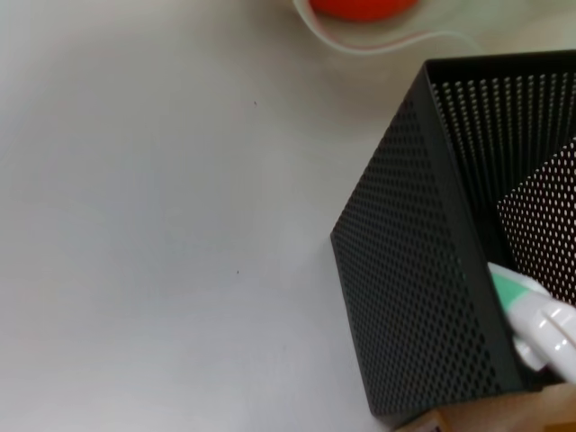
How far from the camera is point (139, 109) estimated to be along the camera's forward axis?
0.24 metres

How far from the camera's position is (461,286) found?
0.389ft

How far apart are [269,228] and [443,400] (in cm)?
10.8

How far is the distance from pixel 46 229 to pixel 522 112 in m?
0.17

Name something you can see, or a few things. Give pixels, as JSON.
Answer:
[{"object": "eraser", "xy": [432, 421]}]

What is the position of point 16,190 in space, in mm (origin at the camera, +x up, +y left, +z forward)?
(11, 108, 215)

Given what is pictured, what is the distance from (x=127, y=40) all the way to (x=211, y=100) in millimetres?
48

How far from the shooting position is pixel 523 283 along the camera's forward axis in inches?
4.02

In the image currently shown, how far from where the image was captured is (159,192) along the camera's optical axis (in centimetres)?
22.2

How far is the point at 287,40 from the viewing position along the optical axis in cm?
26.0

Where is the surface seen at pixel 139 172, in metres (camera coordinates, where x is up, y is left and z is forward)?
(0.019, 0.063, 0.225)

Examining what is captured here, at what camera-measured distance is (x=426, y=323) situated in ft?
0.45

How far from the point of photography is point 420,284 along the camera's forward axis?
0.14m

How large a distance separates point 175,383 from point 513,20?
227mm

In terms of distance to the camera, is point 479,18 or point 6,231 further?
point 479,18

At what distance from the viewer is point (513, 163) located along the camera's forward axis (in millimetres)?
188

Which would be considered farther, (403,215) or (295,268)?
(295,268)

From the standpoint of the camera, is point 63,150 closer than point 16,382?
No
